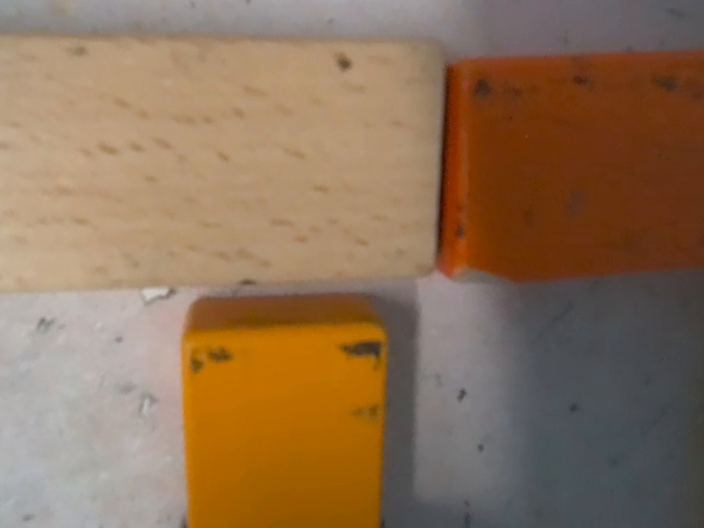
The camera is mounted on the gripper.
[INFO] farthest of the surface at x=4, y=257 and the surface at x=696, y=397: The surface at x=696, y=397.
